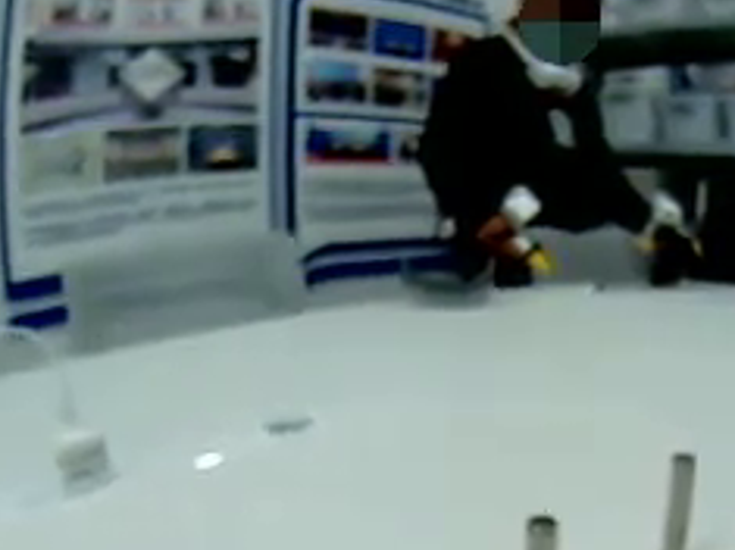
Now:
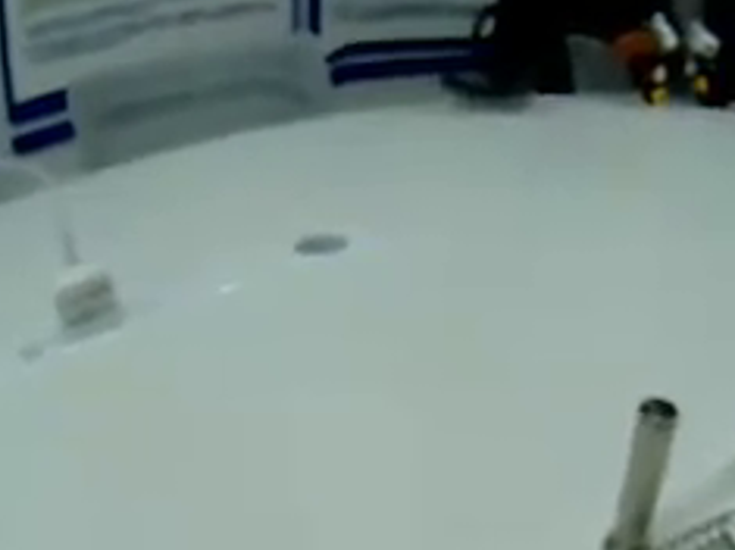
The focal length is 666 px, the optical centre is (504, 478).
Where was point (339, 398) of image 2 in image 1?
[297, 548]
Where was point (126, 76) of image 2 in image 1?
[116, 265]
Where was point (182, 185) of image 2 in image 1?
[167, 372]
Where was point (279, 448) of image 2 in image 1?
out of view
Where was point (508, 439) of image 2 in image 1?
out of view
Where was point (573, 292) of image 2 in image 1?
[508, 460]
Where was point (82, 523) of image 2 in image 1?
out of view
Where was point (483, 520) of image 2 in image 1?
out of view
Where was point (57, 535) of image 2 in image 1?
out of view
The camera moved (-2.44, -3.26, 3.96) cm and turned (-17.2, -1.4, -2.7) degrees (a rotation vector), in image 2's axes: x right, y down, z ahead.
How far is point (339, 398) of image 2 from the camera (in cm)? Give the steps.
Match in image 1: (297, 548)
Lens distortion: too large to triangulate
Estimated depth ≈ 28.6 cm
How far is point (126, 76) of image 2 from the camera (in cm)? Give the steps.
Match in image 1: (116, 265)
Lens distortion: too large to triangulate
Estimated depth ≈ 71.8 cm
